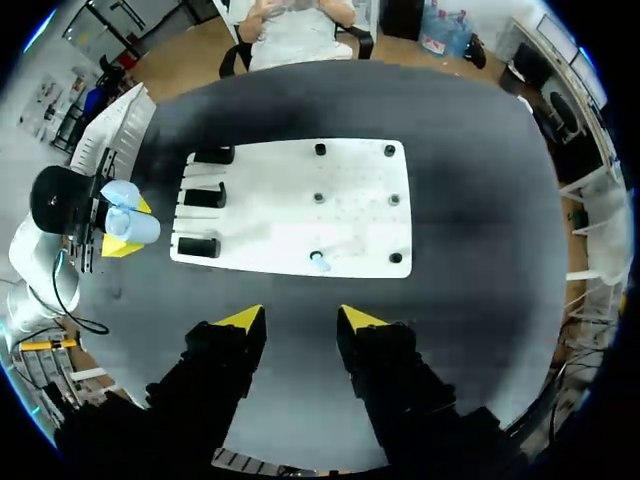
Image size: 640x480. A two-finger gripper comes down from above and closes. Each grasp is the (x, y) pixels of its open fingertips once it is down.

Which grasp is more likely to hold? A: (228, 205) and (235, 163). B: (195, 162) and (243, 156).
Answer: B

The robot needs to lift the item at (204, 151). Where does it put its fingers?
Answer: [[214, 173], [221, 145]]

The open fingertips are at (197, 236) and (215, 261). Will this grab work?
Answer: No

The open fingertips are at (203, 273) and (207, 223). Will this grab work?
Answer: Yes

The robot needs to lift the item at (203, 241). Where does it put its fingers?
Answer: [[204, 265], [207, 230]]

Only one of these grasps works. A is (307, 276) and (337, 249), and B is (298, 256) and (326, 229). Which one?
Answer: A

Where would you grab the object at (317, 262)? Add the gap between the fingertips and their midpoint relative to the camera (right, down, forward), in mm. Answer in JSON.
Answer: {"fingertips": [[311, 273], [332, 252]], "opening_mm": 30, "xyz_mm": [13, 29, 209]}

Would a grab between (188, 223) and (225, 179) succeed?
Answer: Yes

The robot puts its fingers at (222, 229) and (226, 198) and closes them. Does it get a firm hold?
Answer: No

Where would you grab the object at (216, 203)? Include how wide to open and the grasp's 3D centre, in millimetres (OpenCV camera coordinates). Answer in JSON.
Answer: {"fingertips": [[209, 217], [215, 184]], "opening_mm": 43, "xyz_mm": [-117, -40, 239]}

